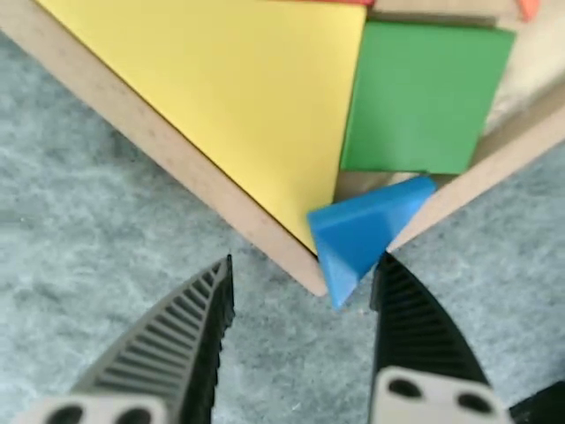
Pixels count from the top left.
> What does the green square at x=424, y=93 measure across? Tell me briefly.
The green square at x=424, y=93 is roughly 3.5 centimetres across.
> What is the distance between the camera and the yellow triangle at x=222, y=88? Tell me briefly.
In this image, the depth of the yellow triangle at x=222, y=88 is roughly 9.4 centimetres.
